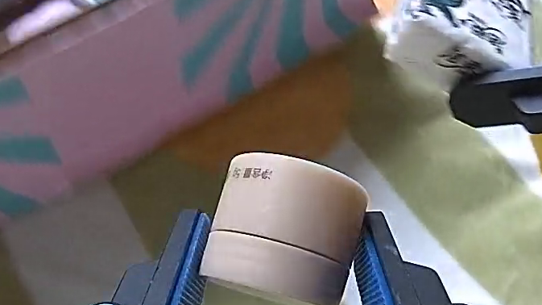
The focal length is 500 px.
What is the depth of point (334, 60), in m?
0.32
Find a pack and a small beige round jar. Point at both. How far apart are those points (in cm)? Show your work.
Pack: at (464, 10), depth ≈ 13.9 cm
Small beige round jar: at (283, 227), depth ≈ 9.5 cm
Gap across the image ≈ 7.4 cm
Depth gap = 13.9 - 9.5 = 4.4 cm
Straight-line distance = √(gap across the image² + depth gap²) = √(7.4² + 4.4²) = 8.6 cm
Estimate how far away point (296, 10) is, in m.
0.28
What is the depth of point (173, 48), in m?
0.23
